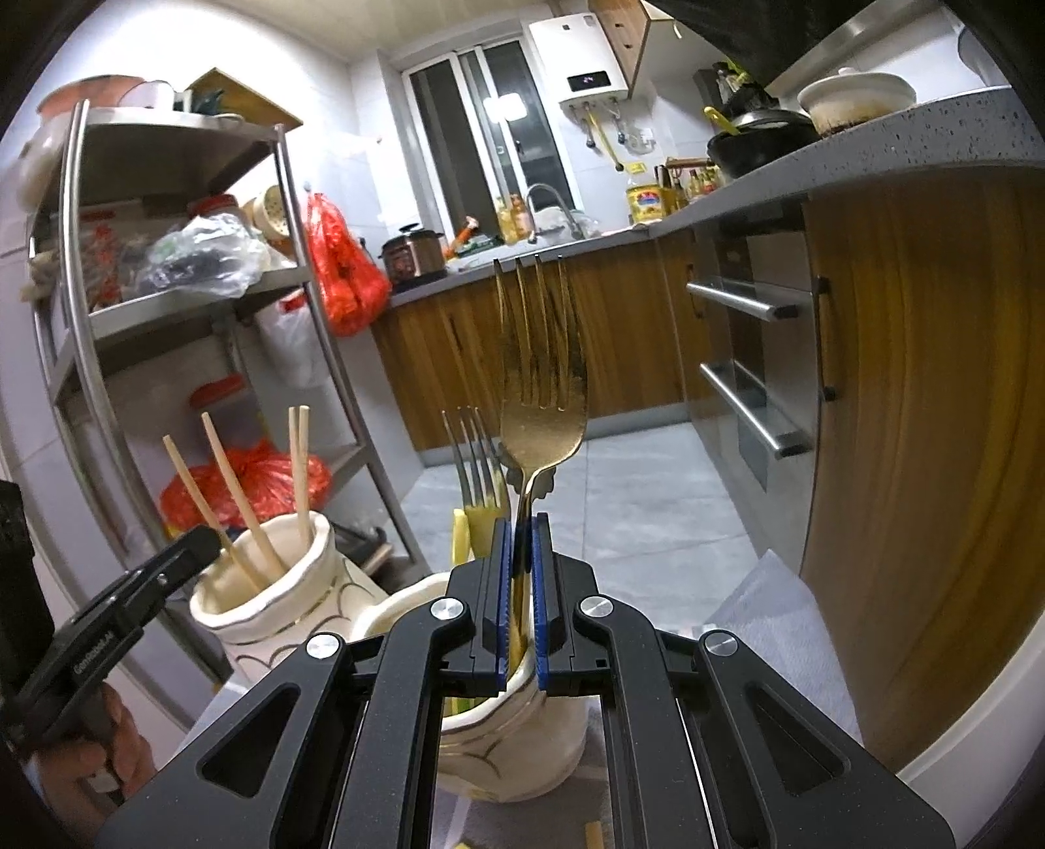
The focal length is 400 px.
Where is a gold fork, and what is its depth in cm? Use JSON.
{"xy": [546, 373], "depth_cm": 15.1}
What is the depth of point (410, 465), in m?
1.750
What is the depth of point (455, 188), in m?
1.942
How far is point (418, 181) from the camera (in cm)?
180.9
